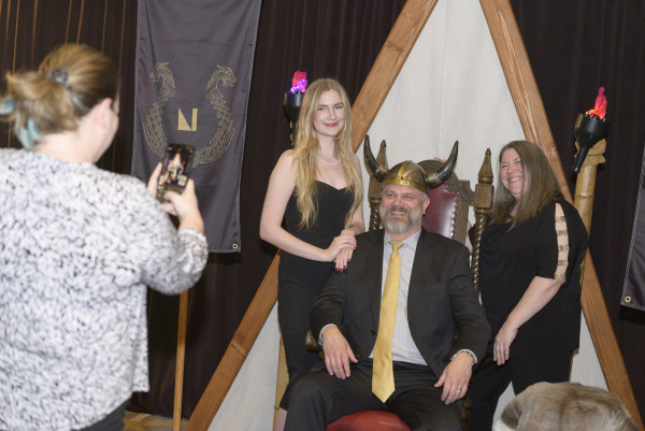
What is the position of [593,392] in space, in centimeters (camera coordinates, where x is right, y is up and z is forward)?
(80, -53, 202)

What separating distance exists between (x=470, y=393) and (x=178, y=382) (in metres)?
1.54

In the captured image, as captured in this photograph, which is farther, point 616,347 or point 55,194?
point 616,347

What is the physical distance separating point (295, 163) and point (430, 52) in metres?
1.27

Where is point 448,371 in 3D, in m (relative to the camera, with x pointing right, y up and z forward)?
(0.53, -0.65, 2.84)

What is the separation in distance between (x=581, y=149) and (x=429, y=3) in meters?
1.21

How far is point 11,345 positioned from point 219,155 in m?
2.31

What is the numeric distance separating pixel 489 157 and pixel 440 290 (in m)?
0.87

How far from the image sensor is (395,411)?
2.87m

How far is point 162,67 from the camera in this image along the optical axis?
386 cm

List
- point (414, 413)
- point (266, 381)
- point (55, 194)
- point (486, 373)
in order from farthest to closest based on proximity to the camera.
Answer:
point (266, 381)
point (486, 373)
point (414, 413)
point (55, 194)

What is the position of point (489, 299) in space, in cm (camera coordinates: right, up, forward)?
(83, -42, 340)

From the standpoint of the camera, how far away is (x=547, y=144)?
3.69 m

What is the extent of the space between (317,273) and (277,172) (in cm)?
53

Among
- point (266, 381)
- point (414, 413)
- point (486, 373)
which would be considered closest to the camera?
point (414, 413)

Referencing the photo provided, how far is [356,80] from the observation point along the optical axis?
4074mm

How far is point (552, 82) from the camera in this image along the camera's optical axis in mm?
3838

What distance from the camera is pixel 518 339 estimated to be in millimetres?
3293

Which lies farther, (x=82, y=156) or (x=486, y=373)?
(x=486, y=373)

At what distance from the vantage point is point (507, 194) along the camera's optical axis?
3.51 meters

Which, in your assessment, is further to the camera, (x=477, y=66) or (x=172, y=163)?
(x=477, y=66)

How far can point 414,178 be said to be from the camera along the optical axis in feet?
10.6

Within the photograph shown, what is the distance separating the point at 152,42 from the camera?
12.7 ft
